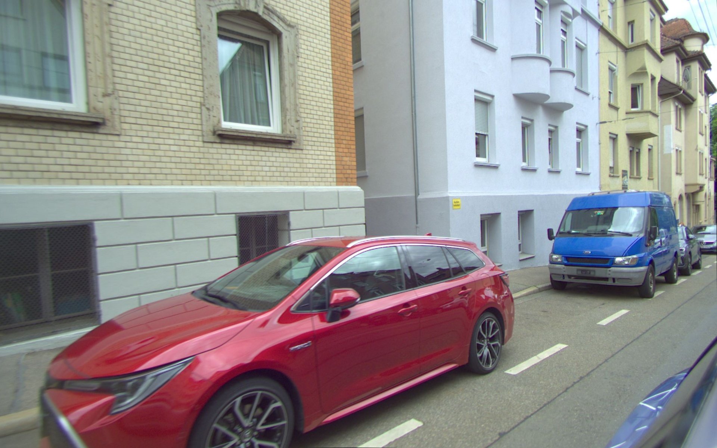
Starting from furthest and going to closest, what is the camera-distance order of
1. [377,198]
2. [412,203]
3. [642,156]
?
[642,156] → [377,198] → [412,203]

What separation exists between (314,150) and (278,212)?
131 centimetres

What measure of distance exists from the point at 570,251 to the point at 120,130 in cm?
882

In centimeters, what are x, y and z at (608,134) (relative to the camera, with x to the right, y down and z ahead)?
(1169, -375, 1703)

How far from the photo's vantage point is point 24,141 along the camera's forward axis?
13.5ft

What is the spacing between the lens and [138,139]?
15.8ft

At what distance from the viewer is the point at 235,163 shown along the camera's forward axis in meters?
5.64

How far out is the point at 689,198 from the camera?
3019 centimetres

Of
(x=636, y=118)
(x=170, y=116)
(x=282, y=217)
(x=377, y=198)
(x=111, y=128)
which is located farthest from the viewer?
(x=636, y=118)

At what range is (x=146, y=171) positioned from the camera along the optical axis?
16.0 ft

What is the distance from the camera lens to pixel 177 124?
5.11 metres

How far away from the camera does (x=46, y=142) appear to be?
421 cm

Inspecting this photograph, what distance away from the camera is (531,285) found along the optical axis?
875cm

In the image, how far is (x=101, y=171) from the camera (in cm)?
455

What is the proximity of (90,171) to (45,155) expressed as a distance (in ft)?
1.44

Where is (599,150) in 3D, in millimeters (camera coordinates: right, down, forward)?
(10740, -2922, 16221)

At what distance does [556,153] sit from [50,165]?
14.6 m

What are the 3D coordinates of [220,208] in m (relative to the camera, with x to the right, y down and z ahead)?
(-1.95, -0.16, 5.42)

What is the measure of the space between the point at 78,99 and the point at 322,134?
354cm

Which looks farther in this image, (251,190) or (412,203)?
(412,203)

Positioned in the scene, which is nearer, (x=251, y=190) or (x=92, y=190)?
(x=92, y=190)

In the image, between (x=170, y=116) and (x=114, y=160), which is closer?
(x=114, y=160)

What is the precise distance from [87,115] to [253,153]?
84.5 inches
